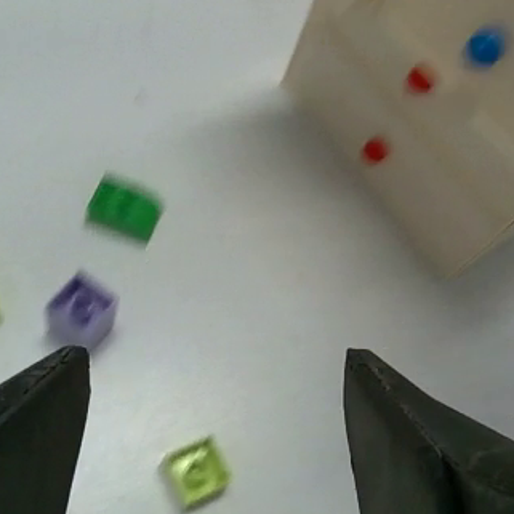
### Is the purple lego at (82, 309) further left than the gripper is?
Yes.

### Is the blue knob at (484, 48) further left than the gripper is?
No.

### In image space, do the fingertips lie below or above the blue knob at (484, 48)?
Below.

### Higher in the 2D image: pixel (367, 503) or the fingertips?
The fingertips.

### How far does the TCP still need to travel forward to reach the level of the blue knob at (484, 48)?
About 219 mm.

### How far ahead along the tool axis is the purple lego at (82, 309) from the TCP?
About 154 mm.

